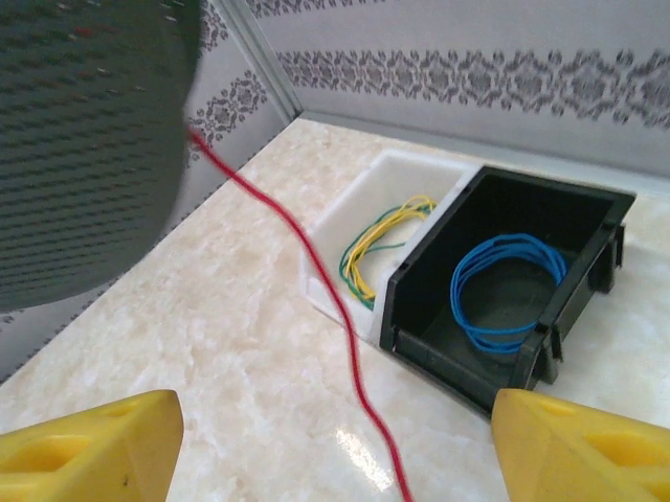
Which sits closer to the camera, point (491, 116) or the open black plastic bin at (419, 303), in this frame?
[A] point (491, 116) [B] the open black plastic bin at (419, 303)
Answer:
B
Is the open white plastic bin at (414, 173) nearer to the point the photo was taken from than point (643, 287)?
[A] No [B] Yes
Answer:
A
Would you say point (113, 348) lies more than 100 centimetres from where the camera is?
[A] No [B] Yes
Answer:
A
